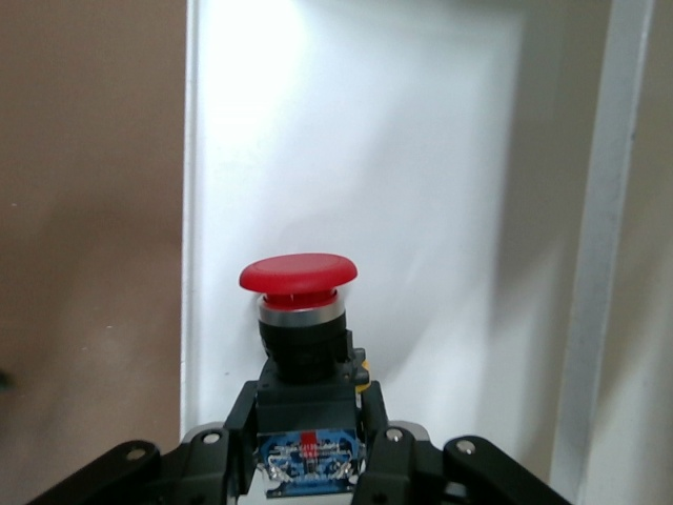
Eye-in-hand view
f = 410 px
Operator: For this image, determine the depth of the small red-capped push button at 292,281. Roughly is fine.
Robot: 13 cm
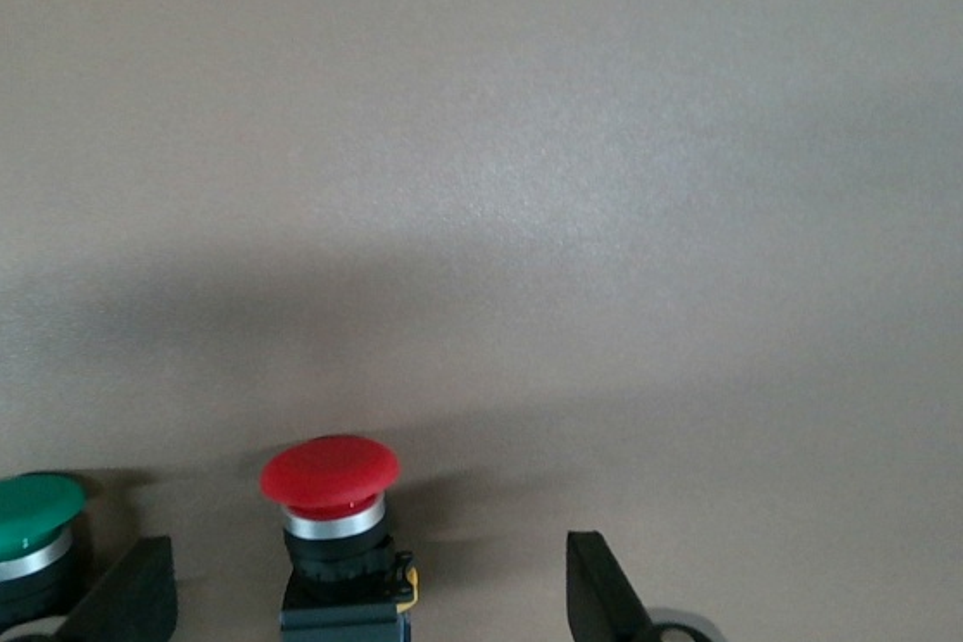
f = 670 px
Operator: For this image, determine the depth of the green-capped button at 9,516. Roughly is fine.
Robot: 18 cm
